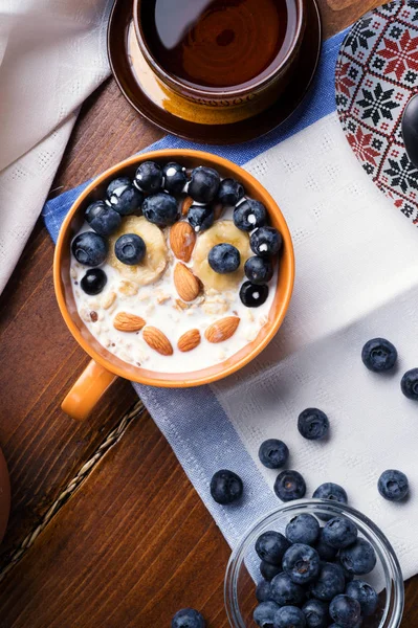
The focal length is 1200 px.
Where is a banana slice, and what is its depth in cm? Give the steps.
Location: (209, 243)
Edge pixels: (213, 288), (227, 220)
Span in the image = sqrt((227 - 213)^2 + (288 - 220)^2) = 69 px
True span ≈ 3.5 cm
Depth = focal length * true span / span in the image = 1200 * 3.5 / 69 = 60.9 cm
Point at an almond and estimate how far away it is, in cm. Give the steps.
Location: (182, 240)
Edge pixels: (181, 222), (183, 261)
Span in the image = sqrt((183 - 181)^2 + (261 - 222)^2) = 39 px
True span ≈ 2.0 cm
Depth = focal length * true span / span in the image = 1200 * 2.0 / 39 = 61.5 cm
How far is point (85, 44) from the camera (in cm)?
65.6
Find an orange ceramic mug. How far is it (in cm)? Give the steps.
Location: (110, 361)
Edge pixels: (64, 409), (248, 175)
Span in the image = sqrt((248 - 64)^2 + (409 - 175)^2) = 298 px
True span ≈ 15.2 cm
Depth = focal length * true span / span in the image = 1200 * 15.2 / 298 = 61.2 cm
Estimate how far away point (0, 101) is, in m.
0.652
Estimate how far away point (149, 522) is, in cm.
66.9
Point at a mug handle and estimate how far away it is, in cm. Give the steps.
Location: (87, 390)
Edge pixels: (69, 416), (104, 368)
Span in the image = sqrt((104 - 69)^2 + (416 - 368)^2) = 59 px
True span ≈ 3.0 cm
Depth = focal length * true span / span in the image = 1200 * 3.0 / 59 = 61.0 cm
